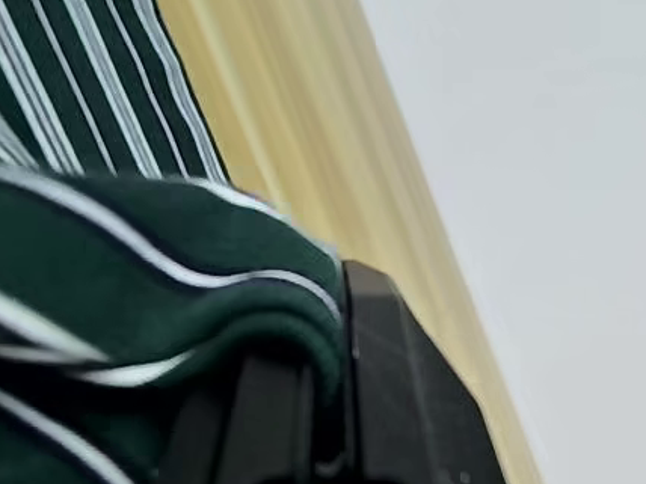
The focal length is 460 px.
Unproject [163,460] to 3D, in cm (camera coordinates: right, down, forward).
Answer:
(-2.1, 2.9, 6.0)

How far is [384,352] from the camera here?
0.065 meters

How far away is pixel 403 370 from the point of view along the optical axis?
0.211 feet

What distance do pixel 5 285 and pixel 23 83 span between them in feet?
0.496

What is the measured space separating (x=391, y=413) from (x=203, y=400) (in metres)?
0.025

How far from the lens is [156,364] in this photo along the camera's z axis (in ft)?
0.220

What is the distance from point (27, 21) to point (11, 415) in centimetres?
17.4

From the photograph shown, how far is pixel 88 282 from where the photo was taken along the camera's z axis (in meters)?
0.072

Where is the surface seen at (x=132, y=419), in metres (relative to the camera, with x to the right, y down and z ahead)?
(-0.031, 0.029, 0.072)

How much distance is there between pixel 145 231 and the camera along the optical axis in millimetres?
75

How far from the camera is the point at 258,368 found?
2.48 inches

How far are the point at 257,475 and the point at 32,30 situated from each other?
0.685ft

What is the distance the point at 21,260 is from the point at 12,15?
0.539 feet

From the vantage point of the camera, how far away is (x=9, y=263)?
0.073m

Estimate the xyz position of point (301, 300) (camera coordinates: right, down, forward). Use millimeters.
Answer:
(-3, 9, 68)

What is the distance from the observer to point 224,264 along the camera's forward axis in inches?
2.86

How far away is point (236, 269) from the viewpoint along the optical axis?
0.073 metres
